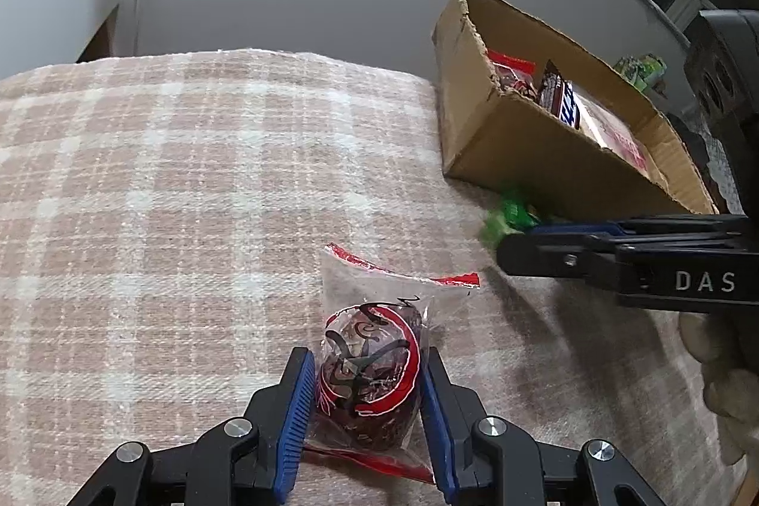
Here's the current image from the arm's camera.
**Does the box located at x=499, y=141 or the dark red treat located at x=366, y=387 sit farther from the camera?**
The box.

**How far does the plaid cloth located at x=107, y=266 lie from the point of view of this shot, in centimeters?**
11.6 cm.

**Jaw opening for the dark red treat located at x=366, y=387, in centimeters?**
2.7 cm.

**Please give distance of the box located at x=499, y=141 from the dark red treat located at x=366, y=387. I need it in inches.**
5.2 in.

